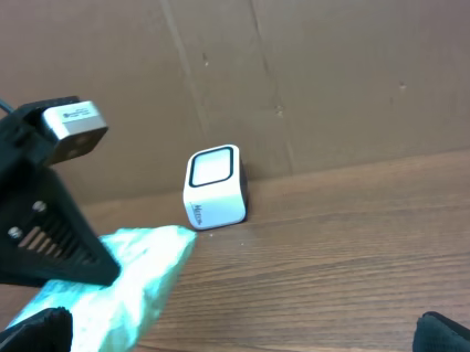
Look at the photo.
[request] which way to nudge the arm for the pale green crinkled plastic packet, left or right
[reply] Going by the photo, left.
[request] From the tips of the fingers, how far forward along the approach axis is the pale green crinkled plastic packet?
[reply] About 3.1 inches, forward only.
